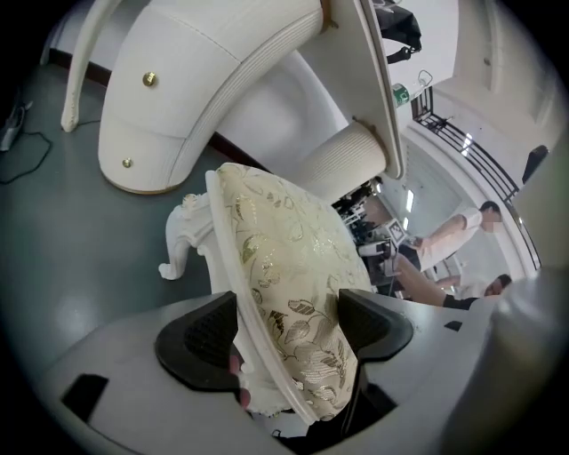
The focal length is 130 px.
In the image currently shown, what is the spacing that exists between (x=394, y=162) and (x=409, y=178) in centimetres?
437.4

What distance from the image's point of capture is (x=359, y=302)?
86 mm

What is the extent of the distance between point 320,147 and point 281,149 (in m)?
0.398

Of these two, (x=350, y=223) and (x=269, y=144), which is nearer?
(x=269, y=144)

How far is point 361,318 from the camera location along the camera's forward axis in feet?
0.264

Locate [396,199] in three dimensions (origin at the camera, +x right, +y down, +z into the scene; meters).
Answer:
(4.420, -1.021, 4.670)

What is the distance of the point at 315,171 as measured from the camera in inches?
23.25

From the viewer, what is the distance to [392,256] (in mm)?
300

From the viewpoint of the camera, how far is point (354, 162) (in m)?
0.522

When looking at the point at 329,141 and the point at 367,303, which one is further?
the point at 329,141

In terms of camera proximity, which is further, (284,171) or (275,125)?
(284,171)

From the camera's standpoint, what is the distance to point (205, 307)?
0.229 feet

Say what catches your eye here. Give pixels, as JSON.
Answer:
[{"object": "carved white leg", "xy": [182, 235]}, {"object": "cushion", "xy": [285, 259]}]

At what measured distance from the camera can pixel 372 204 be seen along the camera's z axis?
590.8cm

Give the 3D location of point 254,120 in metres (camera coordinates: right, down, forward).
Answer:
(-0.203, -0.623, 0.680)

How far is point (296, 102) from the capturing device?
25.07 inches

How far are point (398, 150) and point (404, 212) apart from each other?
5830 millimetres

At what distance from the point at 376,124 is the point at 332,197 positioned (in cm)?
38.1
